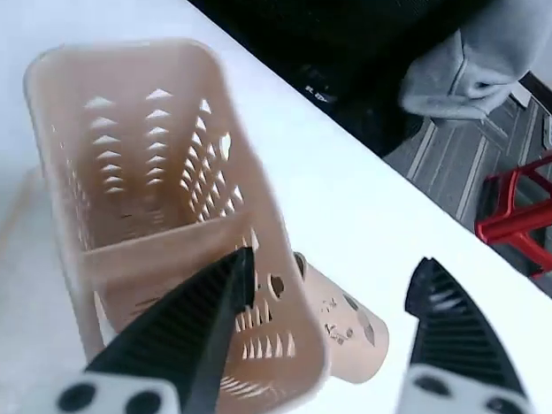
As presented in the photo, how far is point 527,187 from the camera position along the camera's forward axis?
61.17 inches

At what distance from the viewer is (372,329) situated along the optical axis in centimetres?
28.6

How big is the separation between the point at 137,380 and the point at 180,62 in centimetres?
15.7

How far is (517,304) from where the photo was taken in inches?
15.68

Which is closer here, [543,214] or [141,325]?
[141,325]

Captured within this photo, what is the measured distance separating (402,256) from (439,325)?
28.5cm

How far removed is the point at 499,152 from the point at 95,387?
6.017ft

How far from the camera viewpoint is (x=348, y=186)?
0.38 metres

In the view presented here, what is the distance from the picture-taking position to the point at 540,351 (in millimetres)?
387

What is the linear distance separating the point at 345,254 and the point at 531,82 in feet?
6.45

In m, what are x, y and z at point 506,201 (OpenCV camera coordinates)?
(0.816, -0.020, 1.398)

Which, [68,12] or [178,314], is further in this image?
[68,12]

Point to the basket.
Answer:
[118,48]

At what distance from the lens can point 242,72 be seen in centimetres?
39.1

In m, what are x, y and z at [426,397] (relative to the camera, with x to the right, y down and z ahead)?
(0.028, 0.035, 0.073)

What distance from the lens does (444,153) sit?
4.900ft

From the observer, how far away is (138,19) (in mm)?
379

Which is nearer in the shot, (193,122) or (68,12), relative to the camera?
(193,122)
